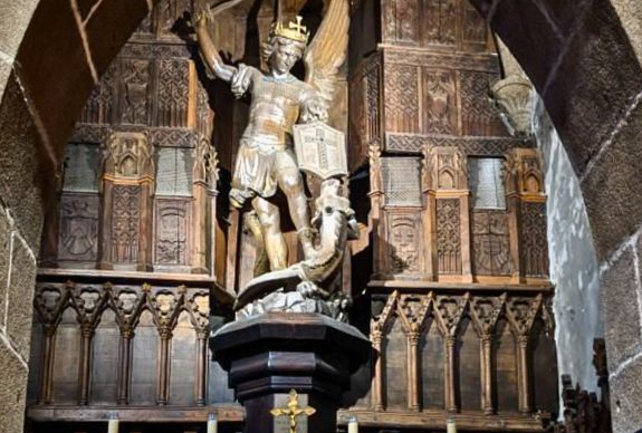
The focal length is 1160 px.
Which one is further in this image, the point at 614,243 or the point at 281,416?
the point at 281,416

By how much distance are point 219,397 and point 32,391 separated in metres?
1.22

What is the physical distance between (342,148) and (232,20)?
202cm

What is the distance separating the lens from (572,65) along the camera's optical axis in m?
3.10

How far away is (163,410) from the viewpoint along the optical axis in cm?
748

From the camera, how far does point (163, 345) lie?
769 cm

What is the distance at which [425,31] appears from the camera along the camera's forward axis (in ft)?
28.4

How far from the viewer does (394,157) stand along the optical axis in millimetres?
8331

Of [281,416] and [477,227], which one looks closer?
[281,416]

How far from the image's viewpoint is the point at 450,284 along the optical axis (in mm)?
7884

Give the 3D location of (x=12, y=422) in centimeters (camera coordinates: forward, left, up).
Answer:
(281, 74, -50)

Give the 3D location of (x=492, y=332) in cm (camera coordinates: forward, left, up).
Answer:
(787, -117, -78)

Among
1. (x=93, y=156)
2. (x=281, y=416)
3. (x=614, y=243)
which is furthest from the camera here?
(x=93, y=156)

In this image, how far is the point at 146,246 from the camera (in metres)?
7.88

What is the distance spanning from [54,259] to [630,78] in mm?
5623

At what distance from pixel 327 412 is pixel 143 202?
1.98m

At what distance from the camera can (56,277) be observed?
7697mm

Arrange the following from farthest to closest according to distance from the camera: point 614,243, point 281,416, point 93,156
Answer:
point 93,156 → point 281,416 → point 614,243

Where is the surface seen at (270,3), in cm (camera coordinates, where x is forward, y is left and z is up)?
(915, 40, 168)

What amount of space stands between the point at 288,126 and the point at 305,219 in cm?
73

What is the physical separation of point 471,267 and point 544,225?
0.63 m

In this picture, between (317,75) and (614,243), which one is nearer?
(614,243)

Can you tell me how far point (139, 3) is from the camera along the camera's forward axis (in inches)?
131
